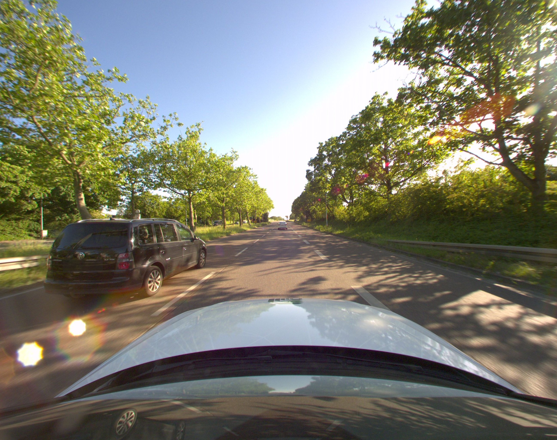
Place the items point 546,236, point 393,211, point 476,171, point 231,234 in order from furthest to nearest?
point 231,234 → point 393,211 → point 476,171 → point 546,236

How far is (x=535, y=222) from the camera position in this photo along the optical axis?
757 cm

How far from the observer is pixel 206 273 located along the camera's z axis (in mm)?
6487

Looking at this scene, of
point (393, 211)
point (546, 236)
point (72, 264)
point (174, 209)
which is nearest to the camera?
point (72, 264)

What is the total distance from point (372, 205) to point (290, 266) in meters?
19.1

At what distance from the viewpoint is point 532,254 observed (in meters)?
5.03

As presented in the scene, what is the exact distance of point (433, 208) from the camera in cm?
1252

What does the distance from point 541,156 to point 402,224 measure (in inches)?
351

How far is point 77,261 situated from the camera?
10.0 feet

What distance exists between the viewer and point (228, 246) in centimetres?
1397

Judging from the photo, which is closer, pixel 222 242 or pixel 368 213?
pixel 222 242

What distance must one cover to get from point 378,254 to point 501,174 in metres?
6.12

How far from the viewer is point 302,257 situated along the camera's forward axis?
9.13 m

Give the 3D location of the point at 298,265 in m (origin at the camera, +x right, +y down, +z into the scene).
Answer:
(0.59, 1.66, 7.60)

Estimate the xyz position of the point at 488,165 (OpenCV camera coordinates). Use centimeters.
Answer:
(1075, -275, 1084)

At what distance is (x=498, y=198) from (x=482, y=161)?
5.87 ft

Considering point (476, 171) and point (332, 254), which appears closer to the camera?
point (332, 254)

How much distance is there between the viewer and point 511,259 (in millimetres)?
6364

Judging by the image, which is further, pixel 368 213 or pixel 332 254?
pixel 368 213

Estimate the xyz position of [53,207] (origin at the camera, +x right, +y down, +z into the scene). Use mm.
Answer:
(-40976, -2058, 37244)

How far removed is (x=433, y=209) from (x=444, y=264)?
6.82 metres

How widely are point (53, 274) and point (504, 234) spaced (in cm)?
1293

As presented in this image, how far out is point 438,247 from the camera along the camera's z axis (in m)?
8.03
